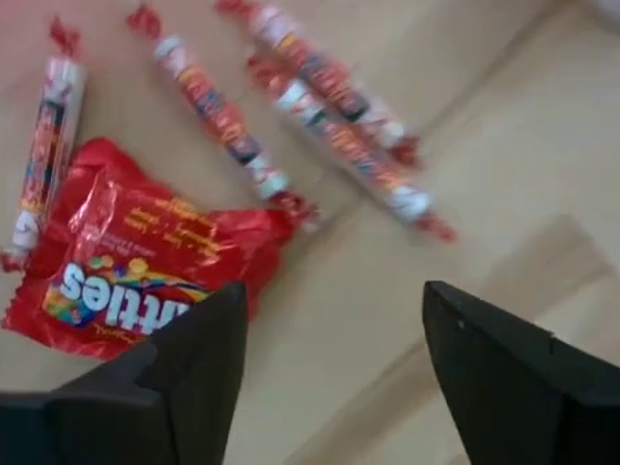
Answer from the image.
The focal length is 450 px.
Operator: How far must the jaws travel forward to reach the level of the shiny red candy packet @ (135, 256), in inches?
Robot: approx. 1.2 inches
Operator: On which side, left or right, of the fingers is the shiny red candy packet @ (135, 256)?
Robot: left
